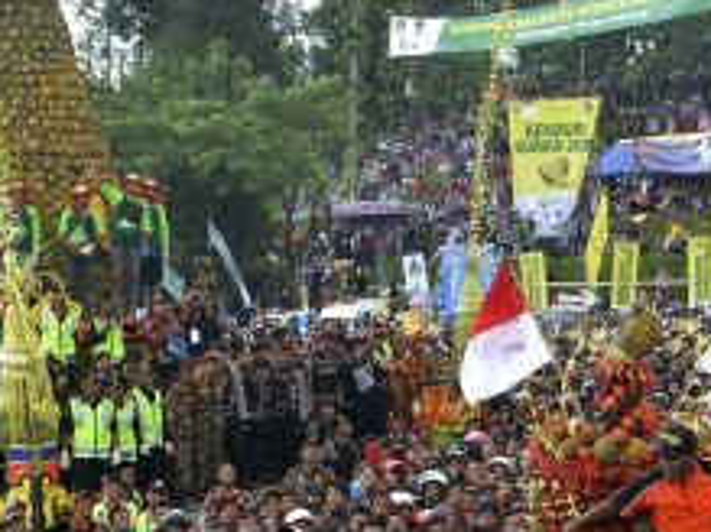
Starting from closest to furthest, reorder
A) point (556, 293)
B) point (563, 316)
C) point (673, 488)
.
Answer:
point (673, 488)
point (563, 316)
point (556, 293)

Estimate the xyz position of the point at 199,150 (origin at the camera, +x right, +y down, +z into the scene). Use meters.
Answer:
(-3.54, -2.62, 39.64)

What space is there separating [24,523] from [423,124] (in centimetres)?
4291

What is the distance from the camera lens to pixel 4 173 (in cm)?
1996

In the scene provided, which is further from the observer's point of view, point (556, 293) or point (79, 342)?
point (556, 293)

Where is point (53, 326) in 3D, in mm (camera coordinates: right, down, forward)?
(-3038, 610, 17536)

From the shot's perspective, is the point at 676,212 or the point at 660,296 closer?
the point at 660,296

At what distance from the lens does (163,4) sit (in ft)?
193

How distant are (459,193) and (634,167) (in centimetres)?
506

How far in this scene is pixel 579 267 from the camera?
1670 inches

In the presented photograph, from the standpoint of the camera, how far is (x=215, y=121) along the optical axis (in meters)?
40.0

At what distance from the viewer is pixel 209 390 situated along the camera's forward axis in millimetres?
17769

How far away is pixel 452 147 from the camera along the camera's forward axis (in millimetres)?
53531

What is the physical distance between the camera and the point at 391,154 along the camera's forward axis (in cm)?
5446

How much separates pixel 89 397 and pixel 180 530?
5241mm

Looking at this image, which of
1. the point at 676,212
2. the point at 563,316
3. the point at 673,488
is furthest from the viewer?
the point at 676,212

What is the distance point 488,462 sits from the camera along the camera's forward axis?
14156 mm

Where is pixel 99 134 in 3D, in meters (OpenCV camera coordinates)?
(-3.25, -1.66, 22.17)

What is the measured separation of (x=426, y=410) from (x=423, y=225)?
26.6 meters

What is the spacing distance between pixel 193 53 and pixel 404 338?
3448cm

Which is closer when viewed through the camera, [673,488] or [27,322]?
[673,488]

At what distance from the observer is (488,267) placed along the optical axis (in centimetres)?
2711

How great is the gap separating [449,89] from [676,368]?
35.7m
